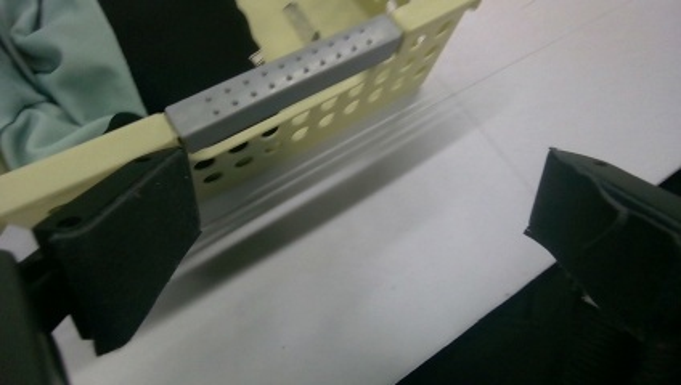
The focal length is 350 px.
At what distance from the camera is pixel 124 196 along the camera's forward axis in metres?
0.064

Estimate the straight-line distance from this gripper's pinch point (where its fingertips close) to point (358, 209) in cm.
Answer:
7.1

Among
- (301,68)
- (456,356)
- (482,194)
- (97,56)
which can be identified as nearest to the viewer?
(301,68)

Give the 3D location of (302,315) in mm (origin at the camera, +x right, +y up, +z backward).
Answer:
(-17, -55, -157)

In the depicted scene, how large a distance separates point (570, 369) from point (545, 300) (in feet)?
0.101

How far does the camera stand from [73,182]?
9.2cm

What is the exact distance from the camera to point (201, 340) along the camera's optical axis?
0.150 meters

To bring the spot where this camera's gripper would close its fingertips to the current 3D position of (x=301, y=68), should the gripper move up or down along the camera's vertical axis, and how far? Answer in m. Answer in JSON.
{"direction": "up", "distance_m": 0.033}

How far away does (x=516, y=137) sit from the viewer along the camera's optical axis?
0.201m

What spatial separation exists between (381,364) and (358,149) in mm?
106

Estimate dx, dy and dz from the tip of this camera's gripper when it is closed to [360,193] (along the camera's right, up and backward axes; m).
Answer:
(0.006, -0.005, -0.073)

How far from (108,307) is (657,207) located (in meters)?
0.099

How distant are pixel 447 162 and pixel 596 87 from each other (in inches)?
4.72

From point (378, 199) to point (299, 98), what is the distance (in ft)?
0.270

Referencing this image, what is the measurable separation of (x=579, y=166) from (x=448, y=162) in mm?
116

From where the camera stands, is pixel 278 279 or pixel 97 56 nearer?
pixel 97 56

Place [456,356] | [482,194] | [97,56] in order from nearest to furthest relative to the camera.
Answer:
[97,56]
[456,356]
[482,194]

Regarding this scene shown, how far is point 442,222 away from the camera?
0.178m

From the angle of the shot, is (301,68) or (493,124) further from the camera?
(493,124)

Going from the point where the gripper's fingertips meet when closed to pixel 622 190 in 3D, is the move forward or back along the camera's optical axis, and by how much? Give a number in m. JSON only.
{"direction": "back", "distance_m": 0.041}

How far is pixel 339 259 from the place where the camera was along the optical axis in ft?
0.549

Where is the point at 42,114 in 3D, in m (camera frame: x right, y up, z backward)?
(-0.107, 0.028, -0.124)

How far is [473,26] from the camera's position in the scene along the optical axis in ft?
0.752

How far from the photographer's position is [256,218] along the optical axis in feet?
0.561

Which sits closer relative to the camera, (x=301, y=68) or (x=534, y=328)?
(x=301, y=68)

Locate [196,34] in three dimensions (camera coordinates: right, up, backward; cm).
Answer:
(-6.2, 6.8, -14.9)

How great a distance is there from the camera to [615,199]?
67 millimetres
